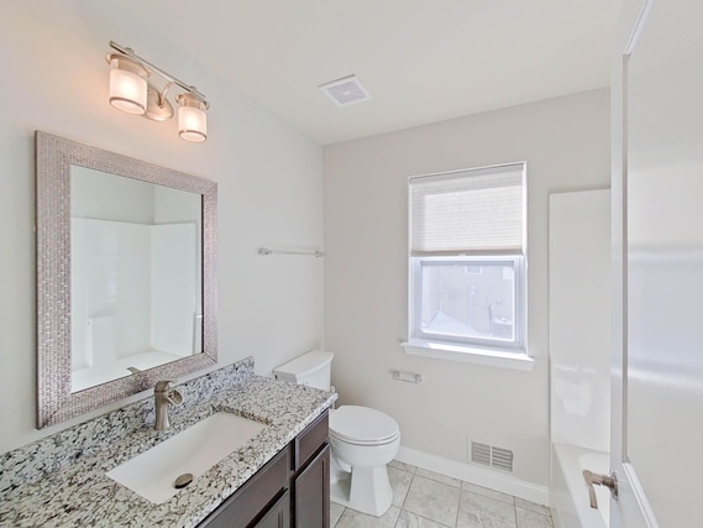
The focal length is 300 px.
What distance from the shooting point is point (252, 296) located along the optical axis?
5.85ft

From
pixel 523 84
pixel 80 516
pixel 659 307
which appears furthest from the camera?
pixel 523 84

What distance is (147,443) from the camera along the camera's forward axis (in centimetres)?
109

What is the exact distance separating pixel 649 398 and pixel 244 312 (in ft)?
5.44

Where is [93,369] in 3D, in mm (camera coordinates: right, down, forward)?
(-910, 371, 1072)

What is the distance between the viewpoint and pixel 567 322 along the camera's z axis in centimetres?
172

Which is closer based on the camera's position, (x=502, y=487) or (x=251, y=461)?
(x=251, y=461)

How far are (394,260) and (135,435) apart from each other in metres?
1.72

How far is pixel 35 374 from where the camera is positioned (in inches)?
37.0

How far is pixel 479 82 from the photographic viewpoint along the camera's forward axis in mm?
1639

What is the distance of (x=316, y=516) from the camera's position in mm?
1360

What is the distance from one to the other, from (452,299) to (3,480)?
217 cm

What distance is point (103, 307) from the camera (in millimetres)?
1111

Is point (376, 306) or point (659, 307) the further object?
point (376, 306)

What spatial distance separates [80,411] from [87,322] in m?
0.30

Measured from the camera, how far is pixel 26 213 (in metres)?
0.93

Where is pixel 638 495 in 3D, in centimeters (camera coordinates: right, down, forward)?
(57, 46, 58)

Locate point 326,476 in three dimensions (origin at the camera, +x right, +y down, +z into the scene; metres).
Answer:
(-0.12, 1.03, 1.44)

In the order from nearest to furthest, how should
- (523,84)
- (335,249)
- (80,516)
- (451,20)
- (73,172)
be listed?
(80,516)
(73,172)
(451,20)
(523,84)
(335,249)

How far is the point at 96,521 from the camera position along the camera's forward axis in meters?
0.76

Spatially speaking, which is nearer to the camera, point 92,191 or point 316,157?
point 92,191

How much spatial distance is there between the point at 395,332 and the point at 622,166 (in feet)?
5.68

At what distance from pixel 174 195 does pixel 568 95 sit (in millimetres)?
2225
